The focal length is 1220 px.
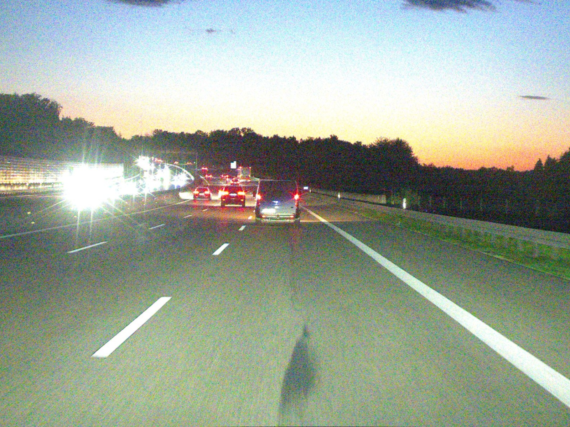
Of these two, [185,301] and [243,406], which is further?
[185,301]

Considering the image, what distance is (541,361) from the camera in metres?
11.3

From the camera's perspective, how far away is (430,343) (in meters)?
12.6

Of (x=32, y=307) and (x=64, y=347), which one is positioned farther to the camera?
(x=32, y=307)

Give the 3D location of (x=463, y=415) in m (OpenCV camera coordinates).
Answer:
(1.25, 1.41, 8.52)

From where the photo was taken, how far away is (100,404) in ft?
28.8

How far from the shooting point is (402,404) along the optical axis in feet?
28.9

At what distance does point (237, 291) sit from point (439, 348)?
263 inches

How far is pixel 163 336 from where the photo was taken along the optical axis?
42.4 ft

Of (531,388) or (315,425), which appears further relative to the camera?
(531,388)

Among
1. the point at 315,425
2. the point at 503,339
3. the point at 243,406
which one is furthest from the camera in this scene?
the point at 503,339

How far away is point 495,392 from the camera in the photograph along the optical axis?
374 inches

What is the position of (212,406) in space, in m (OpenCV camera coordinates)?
(-0.52, 1.37, 8.76)

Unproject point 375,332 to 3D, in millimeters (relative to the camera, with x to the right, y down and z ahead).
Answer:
(1001, 1310, 13472)

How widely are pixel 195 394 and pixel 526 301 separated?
9.16 meters

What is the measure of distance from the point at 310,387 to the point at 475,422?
1748 mm

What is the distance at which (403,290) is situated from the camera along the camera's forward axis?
19107 millimetres

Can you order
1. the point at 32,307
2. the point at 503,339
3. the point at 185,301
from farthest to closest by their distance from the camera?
the point at 185,301
the point at 32,307
the point at 503,339

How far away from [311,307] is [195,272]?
278 inches

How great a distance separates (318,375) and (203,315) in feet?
16.0

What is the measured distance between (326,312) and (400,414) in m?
6.93

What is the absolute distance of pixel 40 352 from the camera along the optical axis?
37.8 ft

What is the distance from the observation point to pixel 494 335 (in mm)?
13333
